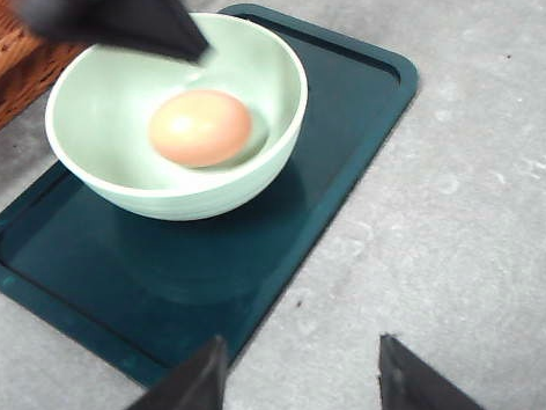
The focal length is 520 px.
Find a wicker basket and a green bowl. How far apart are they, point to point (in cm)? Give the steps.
Wicker basket: pixel (10, 66), depth ≈ 29.6 cm
Green bowl: pixel (103, 101), depth ≈ 29.0 cm
Offset across the image ≈ 5.8 cm
Depth offset = 29.6 - 29.0 = 0.6 cm
Straight-line distance = √(offset across the image² + depth offset²) = √(5.8² + 0.6²) = 5.8 cm
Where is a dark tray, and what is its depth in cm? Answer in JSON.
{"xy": [140, 287], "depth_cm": 27.6}
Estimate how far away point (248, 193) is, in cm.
26.7
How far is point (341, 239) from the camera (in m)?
0.293
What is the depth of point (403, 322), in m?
0.266
